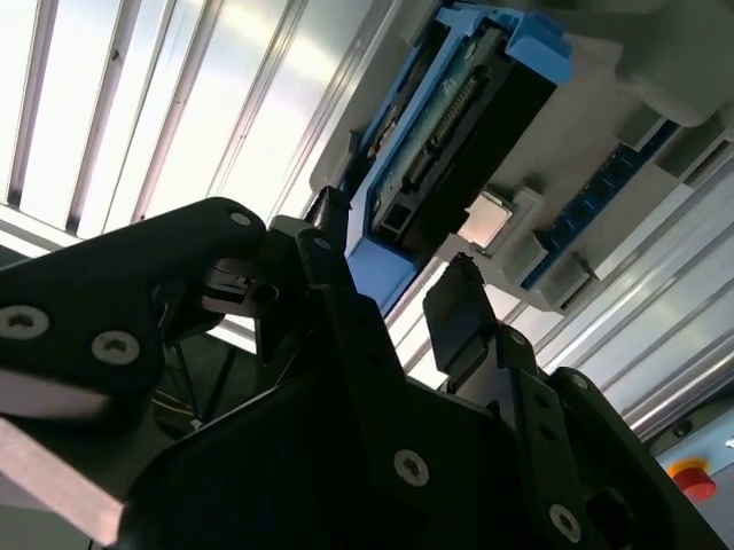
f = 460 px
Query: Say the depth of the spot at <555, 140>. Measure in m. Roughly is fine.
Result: 0.28 m
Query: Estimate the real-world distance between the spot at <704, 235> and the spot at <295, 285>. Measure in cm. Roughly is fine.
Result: 33 cm
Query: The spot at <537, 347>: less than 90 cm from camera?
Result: yep
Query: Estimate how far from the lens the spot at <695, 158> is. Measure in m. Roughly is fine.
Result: 0.26 m
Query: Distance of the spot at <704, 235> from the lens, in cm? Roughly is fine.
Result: 32 cm
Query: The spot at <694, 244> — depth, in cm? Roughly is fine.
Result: 32 cm
